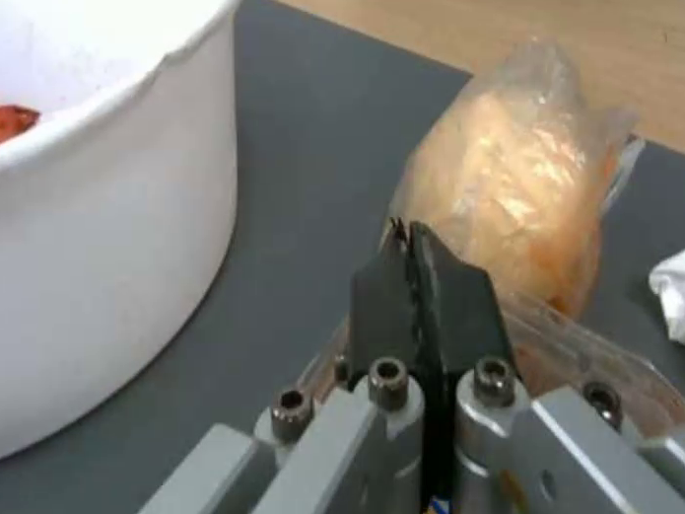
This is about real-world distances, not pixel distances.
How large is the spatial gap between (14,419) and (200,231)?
0.075 m

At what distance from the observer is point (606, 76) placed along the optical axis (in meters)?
0.312

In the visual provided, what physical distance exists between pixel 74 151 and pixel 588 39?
34.9 cm

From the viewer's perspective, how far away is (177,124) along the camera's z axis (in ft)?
0.499

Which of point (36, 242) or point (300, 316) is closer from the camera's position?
point (36, 242)

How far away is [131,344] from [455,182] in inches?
4.94

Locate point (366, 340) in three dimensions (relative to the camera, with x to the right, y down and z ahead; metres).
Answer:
(0.005, 0.014, 0.105)

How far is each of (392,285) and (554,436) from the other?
0.169 ft

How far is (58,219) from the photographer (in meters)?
0.128

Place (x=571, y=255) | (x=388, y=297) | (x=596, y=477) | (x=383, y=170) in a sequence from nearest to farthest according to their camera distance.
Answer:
(x=596, y=477)
(x=388, y=297)
(x=571, y=255)
(x=383, y=170)

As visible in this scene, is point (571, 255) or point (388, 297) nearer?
point (388, 297)

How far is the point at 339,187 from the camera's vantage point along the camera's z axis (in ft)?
0.832

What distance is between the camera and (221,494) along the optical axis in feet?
0.234

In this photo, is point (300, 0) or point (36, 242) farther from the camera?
point (300, 0)

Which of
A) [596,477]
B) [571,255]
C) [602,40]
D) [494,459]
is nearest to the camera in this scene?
[596,477]

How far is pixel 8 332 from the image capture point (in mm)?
134

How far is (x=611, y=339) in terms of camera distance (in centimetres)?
18.6

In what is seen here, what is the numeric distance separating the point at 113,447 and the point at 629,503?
0.171m

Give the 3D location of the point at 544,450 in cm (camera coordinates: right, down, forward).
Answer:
(3.3, 2.4, 7.6)

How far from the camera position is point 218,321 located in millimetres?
209

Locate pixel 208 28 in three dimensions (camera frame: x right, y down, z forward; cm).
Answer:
(-4.1, -5.3, 14.9)

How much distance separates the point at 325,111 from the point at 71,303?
0.605ft

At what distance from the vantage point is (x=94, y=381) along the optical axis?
6.58 inches
